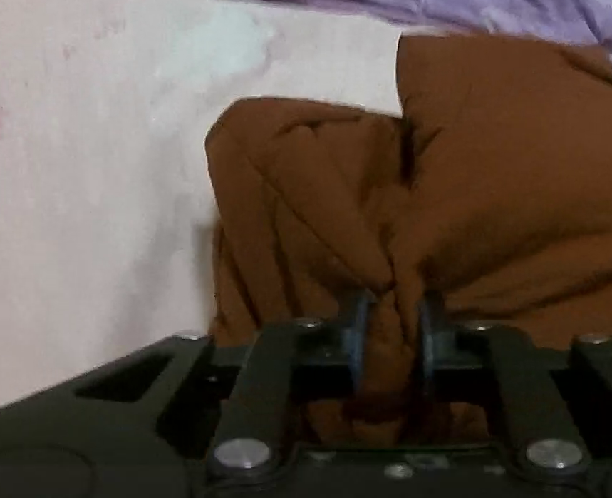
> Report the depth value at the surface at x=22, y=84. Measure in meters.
0.398 meters
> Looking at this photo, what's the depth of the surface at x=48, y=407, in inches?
2.9 inches
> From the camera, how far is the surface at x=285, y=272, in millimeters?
220 millimeters
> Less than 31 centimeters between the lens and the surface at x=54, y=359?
yes
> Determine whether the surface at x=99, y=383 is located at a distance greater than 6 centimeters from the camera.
yes
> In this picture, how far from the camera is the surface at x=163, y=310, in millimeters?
277 millimeters
